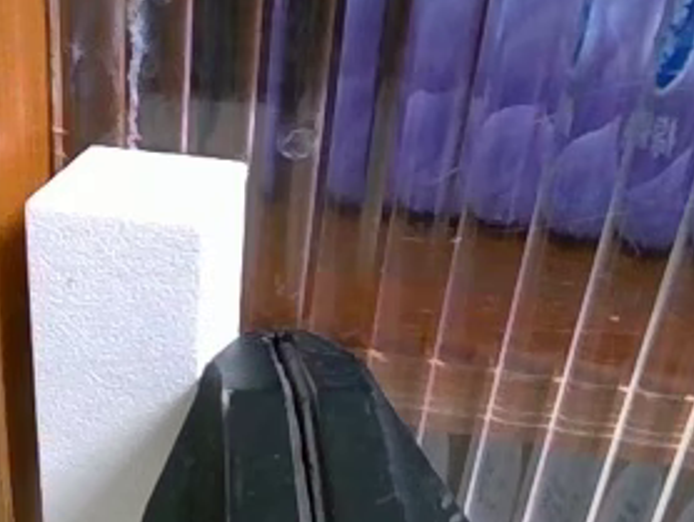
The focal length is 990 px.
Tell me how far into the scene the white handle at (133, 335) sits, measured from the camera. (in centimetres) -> 9.8
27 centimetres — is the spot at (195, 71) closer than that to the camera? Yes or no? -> Yes.
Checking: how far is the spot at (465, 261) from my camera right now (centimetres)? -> 11.5
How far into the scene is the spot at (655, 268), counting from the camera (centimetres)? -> 11.9
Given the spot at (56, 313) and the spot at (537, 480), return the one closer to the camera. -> spot at (56, 313)
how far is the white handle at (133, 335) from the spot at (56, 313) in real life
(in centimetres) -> 0.8
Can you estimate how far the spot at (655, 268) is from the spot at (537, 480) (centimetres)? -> 2.9
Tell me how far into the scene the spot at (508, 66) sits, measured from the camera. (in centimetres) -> 11.1
